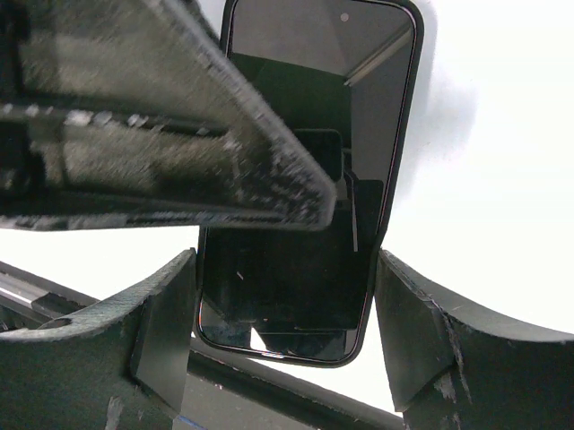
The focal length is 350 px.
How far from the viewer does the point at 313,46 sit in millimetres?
132

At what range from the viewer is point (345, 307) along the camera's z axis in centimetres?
15.2

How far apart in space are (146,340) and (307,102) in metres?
0.098

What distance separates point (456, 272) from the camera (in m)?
0.180

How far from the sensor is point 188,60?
3.15 inches

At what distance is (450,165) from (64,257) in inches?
13.62

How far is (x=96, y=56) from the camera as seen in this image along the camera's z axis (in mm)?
77

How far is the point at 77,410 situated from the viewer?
0.065 metres

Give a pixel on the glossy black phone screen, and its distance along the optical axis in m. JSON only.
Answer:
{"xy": [298, 288], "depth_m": 0.152}

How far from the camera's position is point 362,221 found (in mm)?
144

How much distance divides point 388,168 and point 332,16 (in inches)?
2.44

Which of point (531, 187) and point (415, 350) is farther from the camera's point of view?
point (531, 187)

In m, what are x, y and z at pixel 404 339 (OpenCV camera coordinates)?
(0.035, 0.038, 0.107)

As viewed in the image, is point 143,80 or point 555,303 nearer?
point 143,80

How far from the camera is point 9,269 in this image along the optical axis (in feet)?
1.295

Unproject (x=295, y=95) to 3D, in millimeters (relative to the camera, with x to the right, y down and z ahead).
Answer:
(2, -46, 133)

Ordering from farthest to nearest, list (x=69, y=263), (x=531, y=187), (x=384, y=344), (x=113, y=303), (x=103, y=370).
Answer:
(x=69, y=263) > (x=531, y=187) > (x=384, y=344) > (x=113, y=303) > (x=103, y=370)

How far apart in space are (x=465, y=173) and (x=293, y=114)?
0.087m
